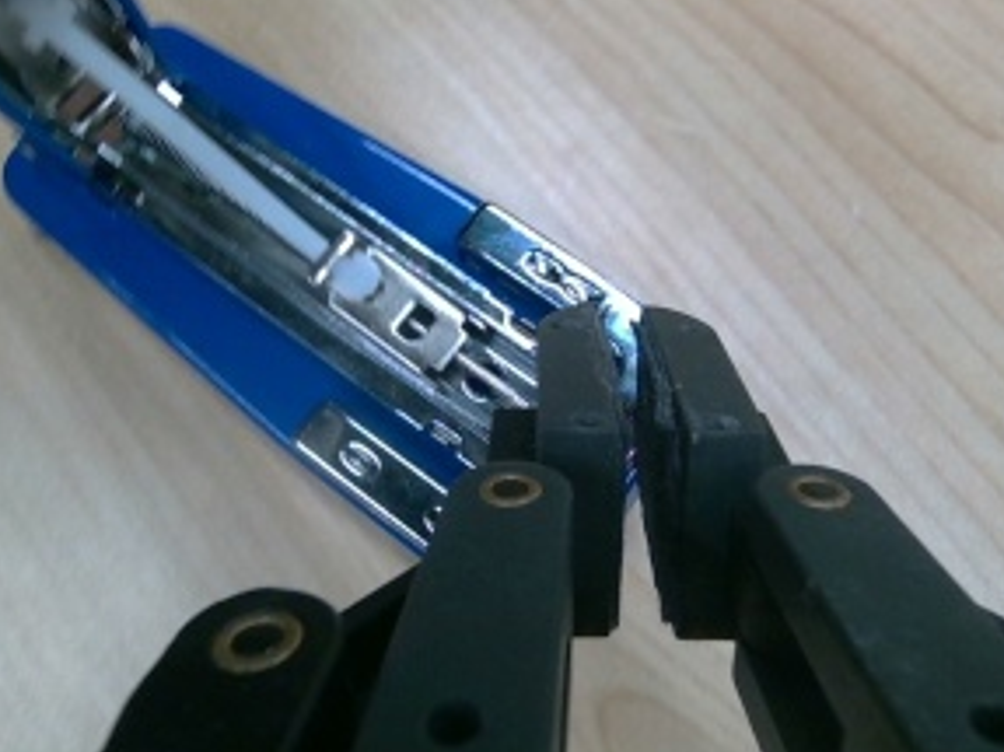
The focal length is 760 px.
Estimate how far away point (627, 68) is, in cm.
16.0
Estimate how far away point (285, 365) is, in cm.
12.1
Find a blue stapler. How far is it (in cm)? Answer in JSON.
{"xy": [351, 292], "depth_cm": 12.0}
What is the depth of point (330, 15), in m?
0.166
